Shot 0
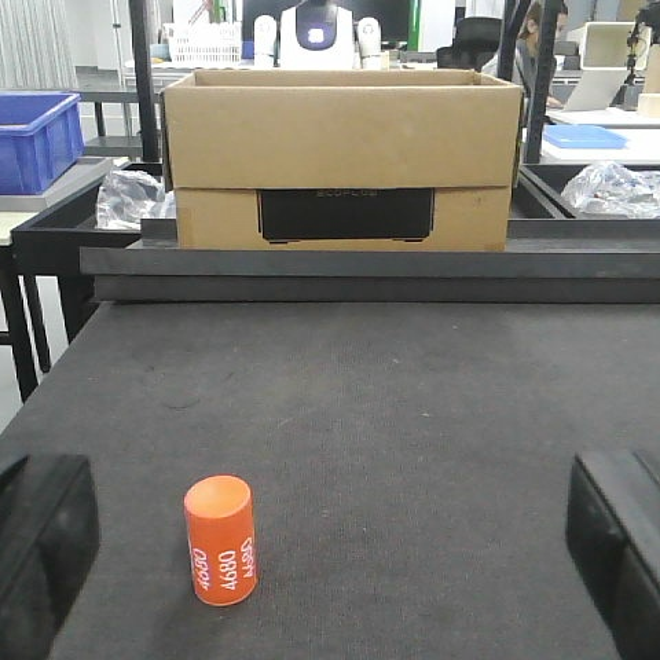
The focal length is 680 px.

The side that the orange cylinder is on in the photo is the left.
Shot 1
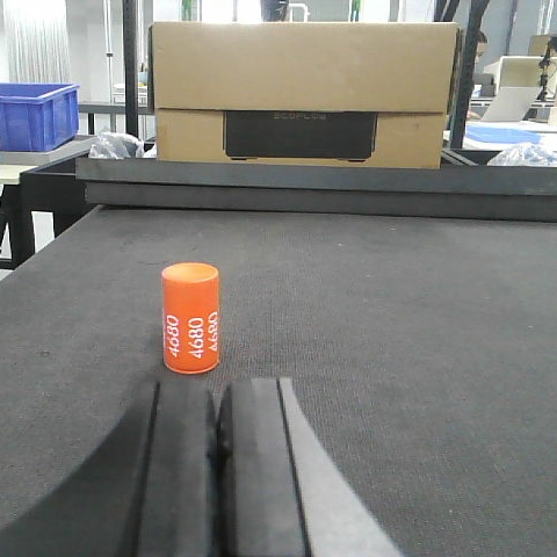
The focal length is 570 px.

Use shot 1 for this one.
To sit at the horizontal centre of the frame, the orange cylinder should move right.
